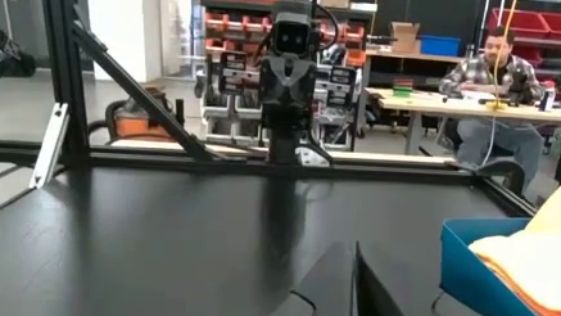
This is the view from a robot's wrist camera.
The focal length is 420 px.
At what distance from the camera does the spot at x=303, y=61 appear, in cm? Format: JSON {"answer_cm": 57}
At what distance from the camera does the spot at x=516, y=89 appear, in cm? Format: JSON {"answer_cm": 227}
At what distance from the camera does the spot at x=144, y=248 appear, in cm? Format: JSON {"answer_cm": 47}
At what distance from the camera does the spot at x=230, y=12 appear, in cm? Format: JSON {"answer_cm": 226}
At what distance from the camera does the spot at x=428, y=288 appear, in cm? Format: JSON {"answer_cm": 7}
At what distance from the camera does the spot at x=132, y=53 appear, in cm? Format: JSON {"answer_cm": 487}
